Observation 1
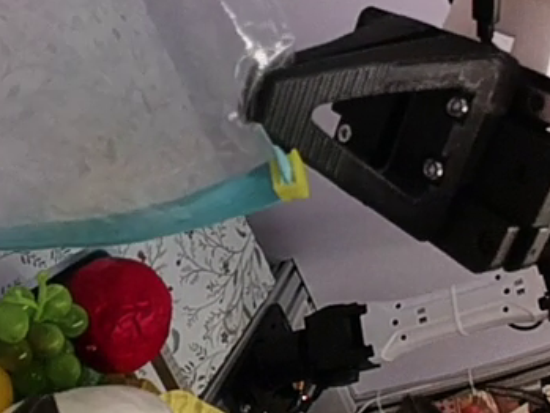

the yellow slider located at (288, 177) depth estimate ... 6 inches
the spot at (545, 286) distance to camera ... 19 inches
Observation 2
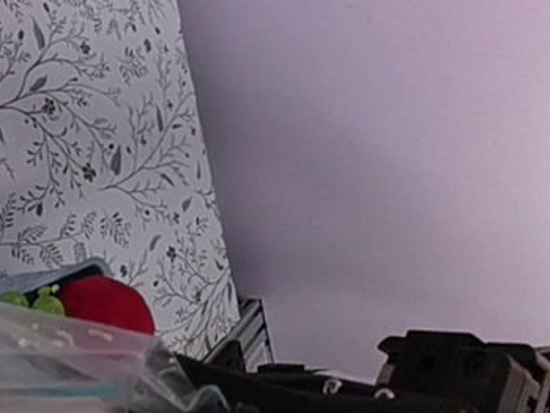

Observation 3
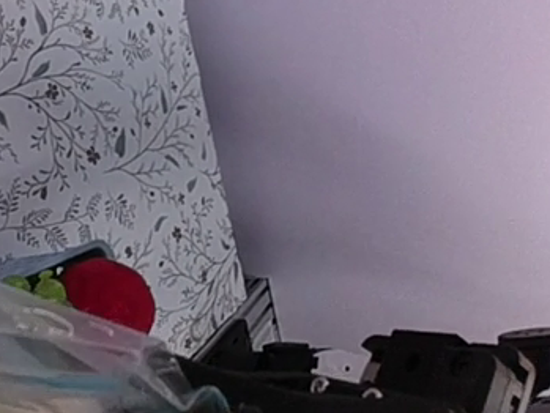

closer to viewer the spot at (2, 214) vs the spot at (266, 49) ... the spot at (2, 214)
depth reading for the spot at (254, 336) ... 31 inches
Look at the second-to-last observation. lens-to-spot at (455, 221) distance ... 28 inches
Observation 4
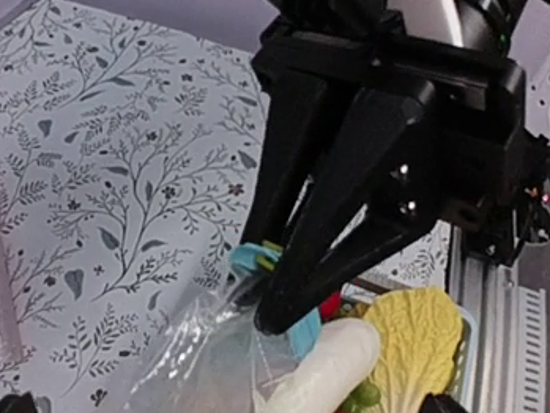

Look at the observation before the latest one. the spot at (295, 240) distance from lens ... 32 inches
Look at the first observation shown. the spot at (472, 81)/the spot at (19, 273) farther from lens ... the spot at (19, 273)
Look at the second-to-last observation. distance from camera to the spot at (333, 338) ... 33 inches
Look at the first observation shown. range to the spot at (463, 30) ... 7 inches
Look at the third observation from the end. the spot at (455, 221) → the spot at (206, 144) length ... 15 inches
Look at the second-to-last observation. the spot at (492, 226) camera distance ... 28 inches
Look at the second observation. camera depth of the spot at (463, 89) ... 27 inches
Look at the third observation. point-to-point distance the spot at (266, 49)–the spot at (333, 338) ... 18 inches
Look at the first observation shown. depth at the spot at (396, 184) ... 6 inches
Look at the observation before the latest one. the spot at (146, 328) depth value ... 13 inches
